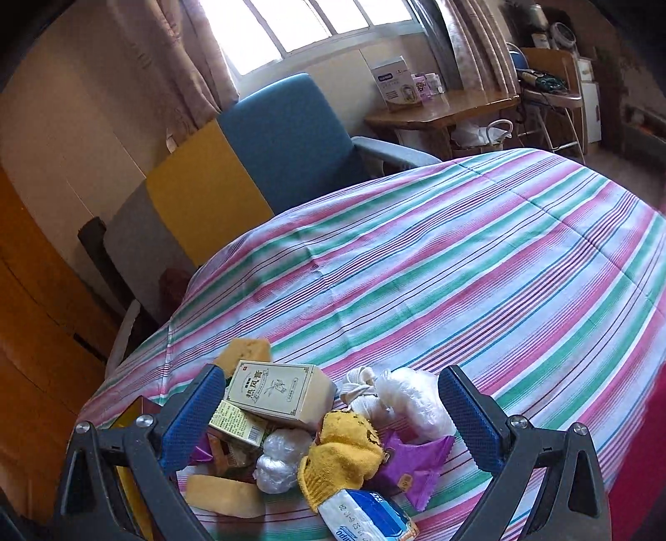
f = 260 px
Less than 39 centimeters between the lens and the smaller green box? yes
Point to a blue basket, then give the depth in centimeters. blue basket not visible
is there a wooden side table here yes
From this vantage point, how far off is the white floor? white floor not visible
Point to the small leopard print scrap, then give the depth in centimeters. small leopard print scrap not found
